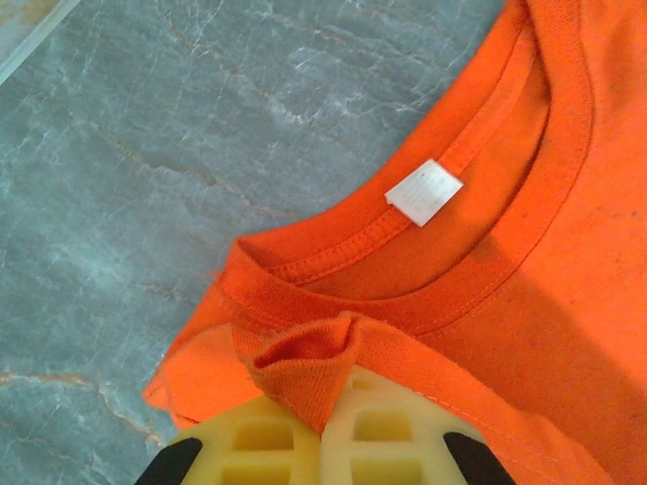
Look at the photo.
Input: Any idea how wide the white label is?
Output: 2.7 centimetres.
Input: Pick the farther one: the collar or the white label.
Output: The white label.
